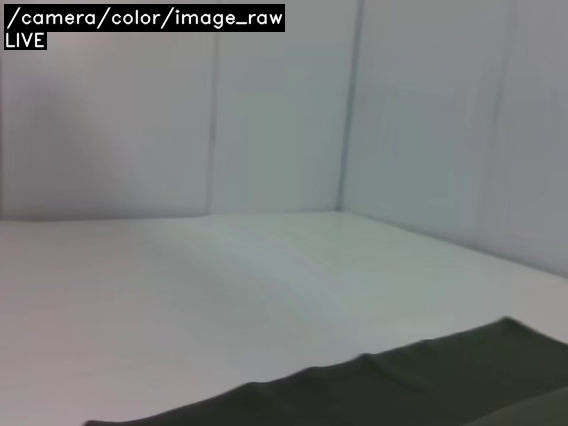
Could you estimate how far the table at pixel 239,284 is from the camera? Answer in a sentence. That's 0.732 metres.
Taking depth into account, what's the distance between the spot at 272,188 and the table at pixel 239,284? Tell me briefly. Around 0.538 metres.
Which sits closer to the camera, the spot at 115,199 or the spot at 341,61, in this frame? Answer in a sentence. It's the spot at 115,199.
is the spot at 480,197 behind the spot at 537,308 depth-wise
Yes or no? Yes.
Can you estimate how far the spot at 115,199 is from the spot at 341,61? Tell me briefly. ~0.630 metres
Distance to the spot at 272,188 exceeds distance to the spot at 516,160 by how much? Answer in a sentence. The spot at 272,188 sits 0.221 metres further back.
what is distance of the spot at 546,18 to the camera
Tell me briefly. Approximately 0.966 metres.
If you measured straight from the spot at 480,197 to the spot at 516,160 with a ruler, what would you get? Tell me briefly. Just about 0.103 metres.
